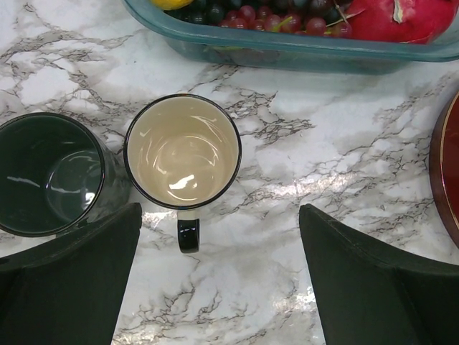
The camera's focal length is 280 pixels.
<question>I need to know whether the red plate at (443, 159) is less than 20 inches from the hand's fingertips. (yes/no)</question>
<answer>yes</answer>
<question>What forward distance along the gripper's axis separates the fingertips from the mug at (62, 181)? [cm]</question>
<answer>9.0 centimeters</answer>
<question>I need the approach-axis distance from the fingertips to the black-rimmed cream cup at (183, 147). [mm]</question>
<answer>128 millimeters</answer>
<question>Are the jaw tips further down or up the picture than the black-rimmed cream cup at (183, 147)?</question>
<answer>down</answer>
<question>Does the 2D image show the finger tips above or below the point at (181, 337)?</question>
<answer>above</answer>
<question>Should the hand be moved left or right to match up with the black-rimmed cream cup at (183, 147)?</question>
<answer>left</answer>
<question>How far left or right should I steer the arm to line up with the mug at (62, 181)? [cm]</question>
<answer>left: 15.9 centimeters</answer>
